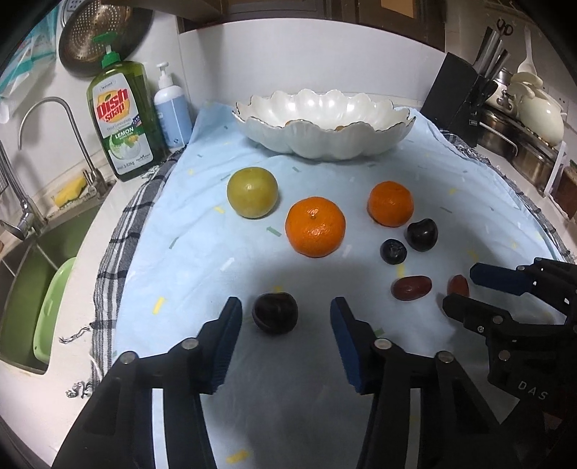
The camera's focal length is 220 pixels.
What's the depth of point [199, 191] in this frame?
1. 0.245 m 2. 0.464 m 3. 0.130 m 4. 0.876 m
1
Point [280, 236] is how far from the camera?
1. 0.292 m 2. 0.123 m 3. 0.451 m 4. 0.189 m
4
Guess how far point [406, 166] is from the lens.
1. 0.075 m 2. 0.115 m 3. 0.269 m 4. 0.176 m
3
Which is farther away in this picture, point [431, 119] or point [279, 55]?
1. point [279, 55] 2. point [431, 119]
2
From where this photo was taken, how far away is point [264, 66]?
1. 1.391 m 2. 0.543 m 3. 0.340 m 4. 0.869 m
3
